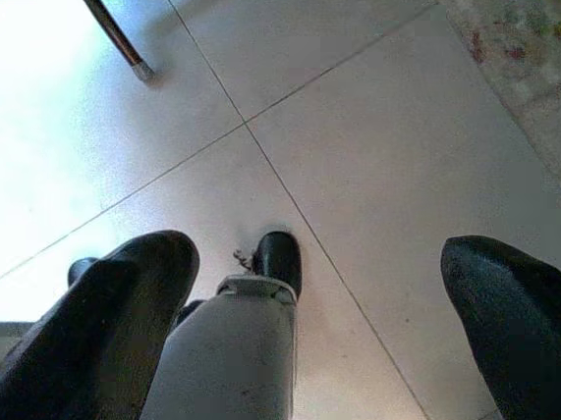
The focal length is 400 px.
nearest to cam (point (61, 322)|point (45, 159)): point (61, 322)
d(point (519, 302), point (61, 322)): 77 millimeters
relative depth point (313, 119) wrt point (519, 302): 538 millimeters
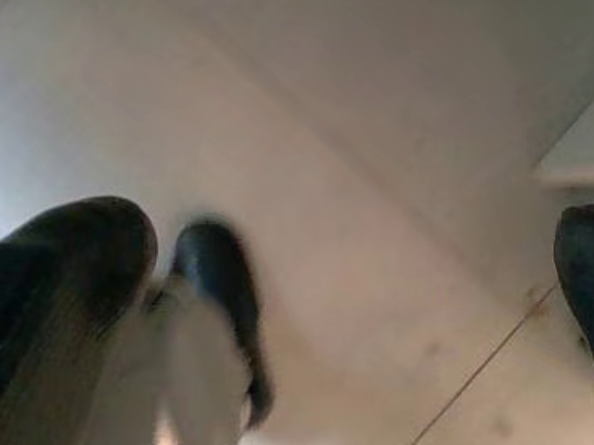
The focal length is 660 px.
d(point (215, 200), point (157, 66)): 139 millimeters
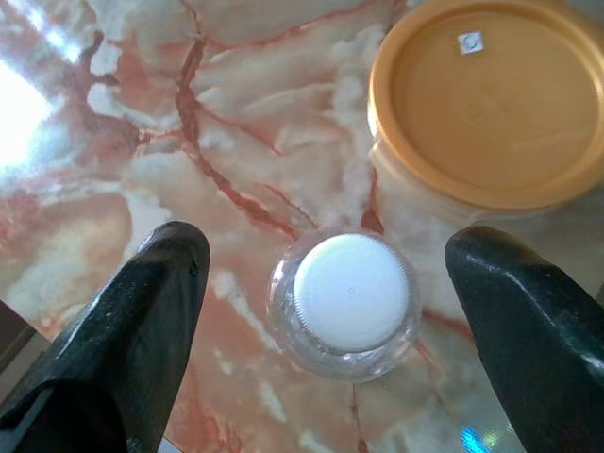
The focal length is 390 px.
d(point (315, 50), point (71, 294)): 219 millimeters
